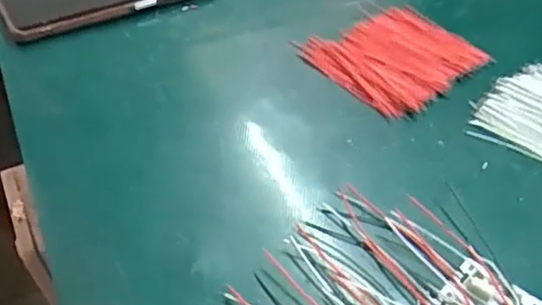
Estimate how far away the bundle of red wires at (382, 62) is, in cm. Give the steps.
Opposite edges: (296, 47), (490, 61)
Real span ≈ 13.6 cm
Span in pixels = √((490 - 296)² + (61 - 47)²) = 195 px
Focal length ≈ 600 px
Depth = focal length × real span / span in pixels = 600 × 13.6 / 195 = 41.8 cm
